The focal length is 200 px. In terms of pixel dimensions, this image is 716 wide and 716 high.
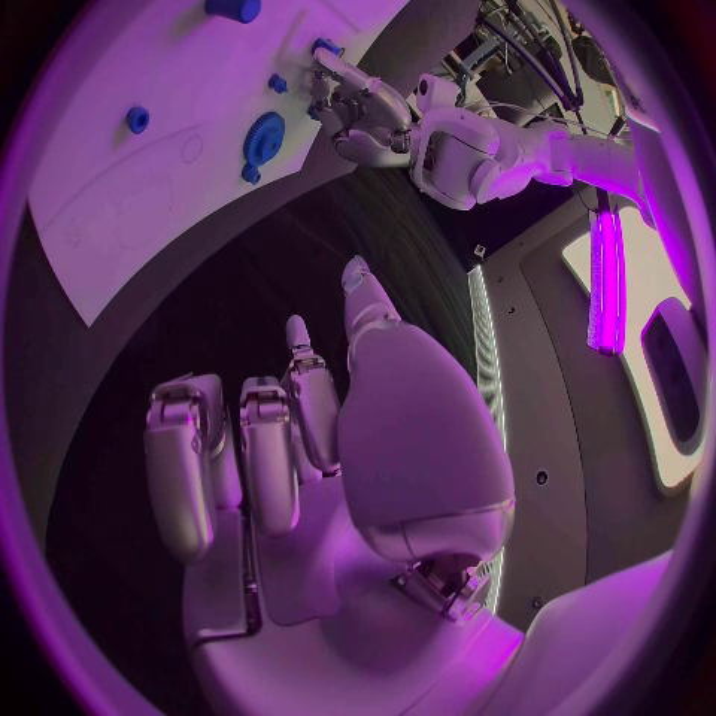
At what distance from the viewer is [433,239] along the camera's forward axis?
197.8cm

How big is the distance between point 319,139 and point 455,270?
2.311 m

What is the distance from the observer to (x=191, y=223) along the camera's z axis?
0.567ft

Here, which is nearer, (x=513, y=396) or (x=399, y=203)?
(x=513, y=396)

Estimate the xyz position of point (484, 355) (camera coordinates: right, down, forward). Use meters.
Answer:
(1.180, -0.021, 1.584)

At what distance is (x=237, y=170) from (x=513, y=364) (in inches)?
71.35

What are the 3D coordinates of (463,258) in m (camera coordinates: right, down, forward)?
(1.526, -1.107, 2.408)

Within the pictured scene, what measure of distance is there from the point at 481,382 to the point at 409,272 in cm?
93.0

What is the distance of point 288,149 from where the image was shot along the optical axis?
0.802 feet

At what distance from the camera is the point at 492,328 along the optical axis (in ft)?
5.440

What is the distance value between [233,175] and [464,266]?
9.681 ft

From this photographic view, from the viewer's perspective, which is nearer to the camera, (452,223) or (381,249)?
(381,249)

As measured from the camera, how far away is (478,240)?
228.3 cm

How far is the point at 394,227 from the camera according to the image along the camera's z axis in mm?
1436

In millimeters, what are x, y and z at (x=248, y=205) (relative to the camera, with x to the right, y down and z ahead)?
(-179, -211, 279)

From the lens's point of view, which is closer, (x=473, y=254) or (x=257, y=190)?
(x=257, y=190)

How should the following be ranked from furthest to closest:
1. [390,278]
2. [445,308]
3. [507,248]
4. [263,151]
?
[507,248]
[445,308]
[390,278]
[263,151]

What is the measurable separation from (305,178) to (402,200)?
1.777 m

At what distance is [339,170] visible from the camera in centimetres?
54.4

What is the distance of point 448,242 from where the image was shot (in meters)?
2.361

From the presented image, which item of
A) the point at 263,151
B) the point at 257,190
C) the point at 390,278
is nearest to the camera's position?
the point at 263,151

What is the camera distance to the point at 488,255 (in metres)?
2.320

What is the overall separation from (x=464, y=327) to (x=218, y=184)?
2.021m
